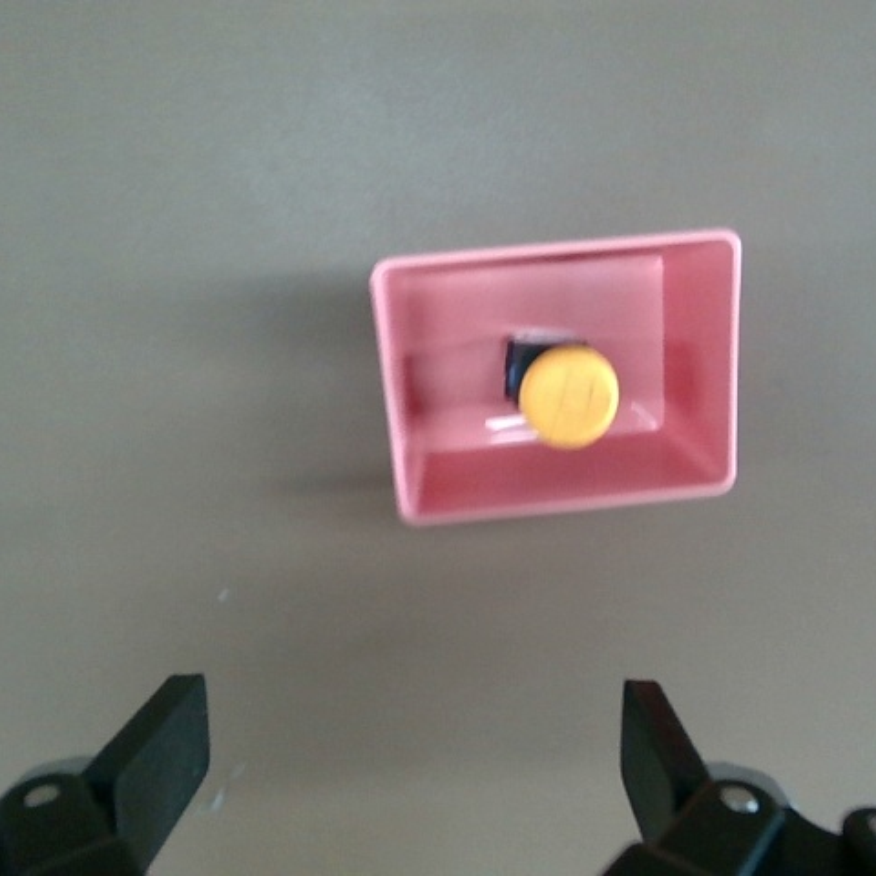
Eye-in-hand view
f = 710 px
**How far is the pink tray from me, looking through this camera, in inches? Round it. Number only.**
14

**With the gripper opened to 2.9 inches, will the yellow button fit between the fingers?**
Yep.

